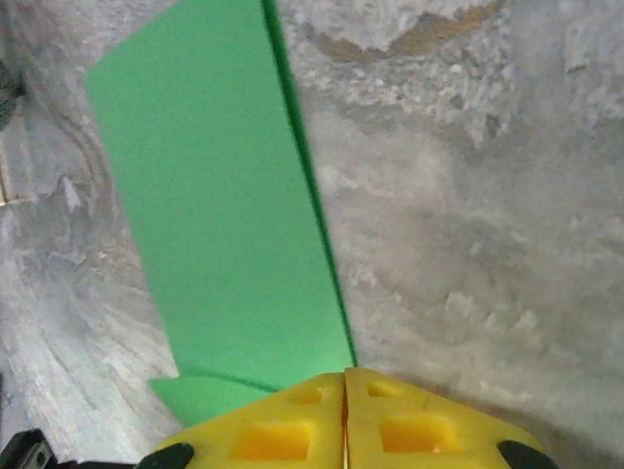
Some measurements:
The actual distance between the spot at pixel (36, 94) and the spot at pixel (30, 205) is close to 0.101 m.
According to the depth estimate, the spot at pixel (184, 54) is 0.123 m from the camera.
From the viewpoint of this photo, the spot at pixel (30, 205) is 0.311 m away.
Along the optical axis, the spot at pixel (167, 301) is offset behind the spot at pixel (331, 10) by 0.094 m.
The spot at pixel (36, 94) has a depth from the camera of 0.235 m.
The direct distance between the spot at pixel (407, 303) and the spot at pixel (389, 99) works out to 0.038 m.
